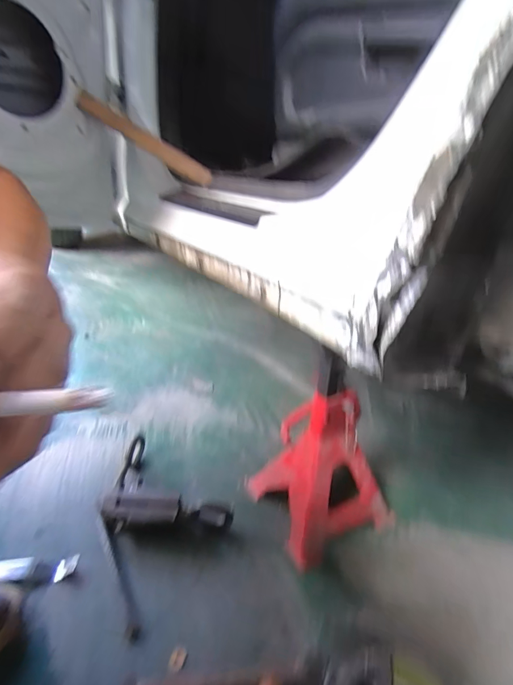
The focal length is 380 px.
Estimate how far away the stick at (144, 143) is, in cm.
71.4
